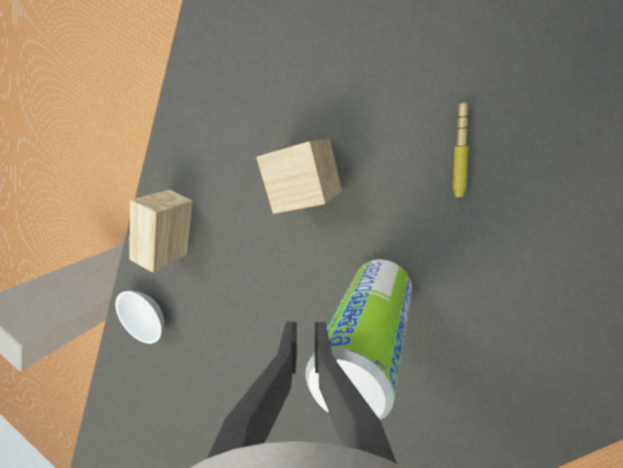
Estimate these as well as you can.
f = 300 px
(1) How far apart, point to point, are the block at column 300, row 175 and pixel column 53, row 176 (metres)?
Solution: 1.916 meters
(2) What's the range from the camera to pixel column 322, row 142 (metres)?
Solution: That's 0.247 meters.
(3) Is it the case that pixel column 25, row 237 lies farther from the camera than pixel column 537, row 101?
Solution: Yep.
